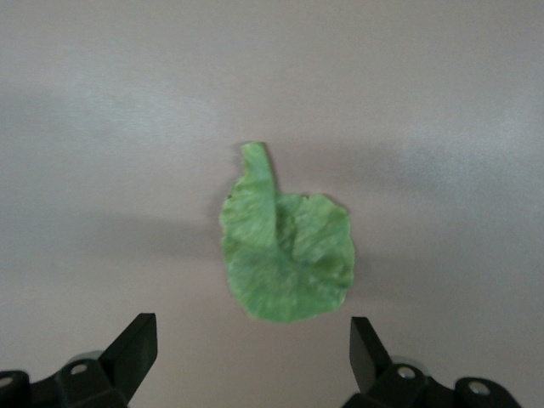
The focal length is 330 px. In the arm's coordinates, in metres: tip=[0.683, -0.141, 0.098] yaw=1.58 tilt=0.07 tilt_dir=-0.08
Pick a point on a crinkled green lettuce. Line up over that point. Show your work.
Crinkled green lettuce: pixel (286, 242)
Where the gripper would land: (262, 266)
Offset right in the picture ≈ 0.019 m
Offset up in the picture ≈ 0.019 m
Picture right, in the arm's axes = (cos(yaw), sin(yaw)) = (cos(1.58), sin(1.58)) = (-0.009, 1.000)
Picture up, in the arm's axes = (-sin(yaw), cos(yaw)) = (-1.000, -0.009)
Move = offset right × picture right + offset up × picture up = 0.019 × (-0.009, 1.000) + 0.019 × (-1.000, -0.009) = (-0.019, 0.019) m
Target = tip + move = (0.683, -0.141) + (-0.019, 0.019) = (0.664, -0.122) m
Length of the move = √((-0.019)² + 0.019²) = 0.027 m
Lined up to begin with (within 0.02 m)? 0.027 ≥ 0.02, so no
